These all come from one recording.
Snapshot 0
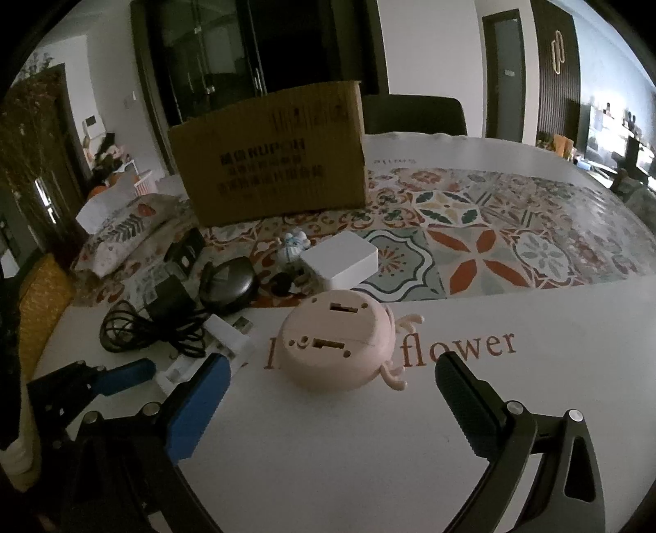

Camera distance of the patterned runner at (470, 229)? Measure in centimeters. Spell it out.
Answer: twenty-four centimetres
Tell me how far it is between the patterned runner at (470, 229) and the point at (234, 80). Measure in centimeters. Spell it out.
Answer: one hundred sixty-seven centimetres
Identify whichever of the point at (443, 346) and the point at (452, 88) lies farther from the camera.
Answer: the point at (452, 88)
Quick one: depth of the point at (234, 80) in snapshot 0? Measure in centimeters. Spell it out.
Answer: one hundred eleven centimetres
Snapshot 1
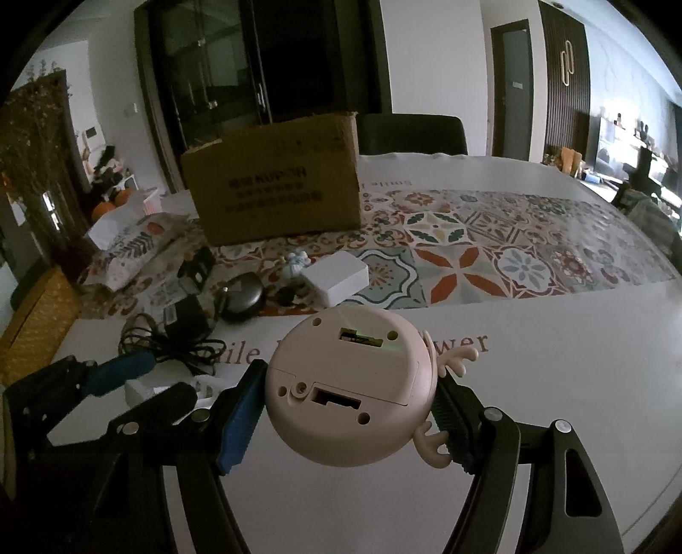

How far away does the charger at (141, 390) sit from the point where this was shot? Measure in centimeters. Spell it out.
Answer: thirteen centimetres
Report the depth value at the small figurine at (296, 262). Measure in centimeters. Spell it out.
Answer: twenty-six centimetres
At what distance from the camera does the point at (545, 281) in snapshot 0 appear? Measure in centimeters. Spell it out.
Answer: seventeen centimetres
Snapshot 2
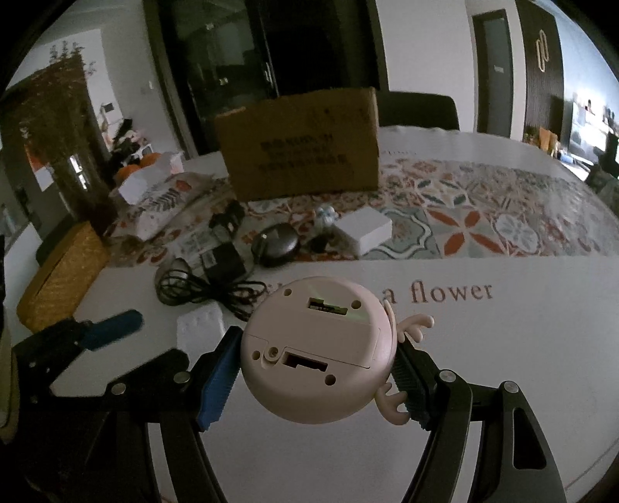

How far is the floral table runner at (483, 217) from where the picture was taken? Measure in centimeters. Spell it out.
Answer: twenty-six centimetres
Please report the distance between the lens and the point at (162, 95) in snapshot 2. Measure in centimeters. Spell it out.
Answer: one hundred eighteen centimetres
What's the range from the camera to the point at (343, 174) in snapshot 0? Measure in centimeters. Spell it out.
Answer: twenty-five centimetres
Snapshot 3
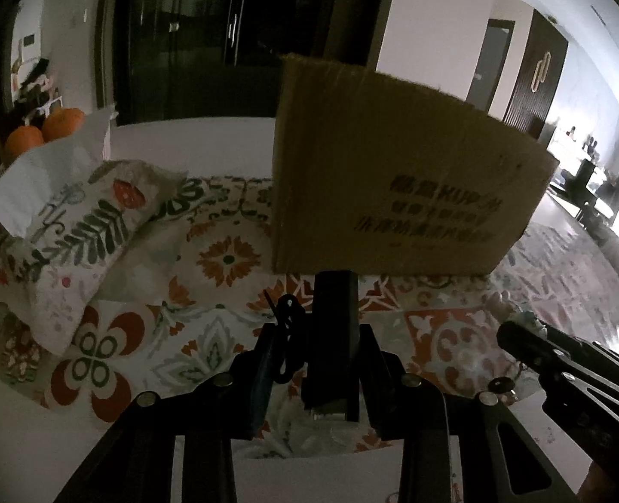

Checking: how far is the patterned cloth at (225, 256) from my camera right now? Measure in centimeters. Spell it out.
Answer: twenty-one centimetres
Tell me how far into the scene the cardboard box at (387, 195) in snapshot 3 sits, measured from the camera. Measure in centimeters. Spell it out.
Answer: sixteen centimetres
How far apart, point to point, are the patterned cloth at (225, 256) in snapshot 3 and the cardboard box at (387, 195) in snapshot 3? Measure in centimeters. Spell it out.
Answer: fourteen centimetres
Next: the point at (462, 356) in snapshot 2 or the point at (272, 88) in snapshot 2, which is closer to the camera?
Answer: the point at (462, 356) in snapshot 2
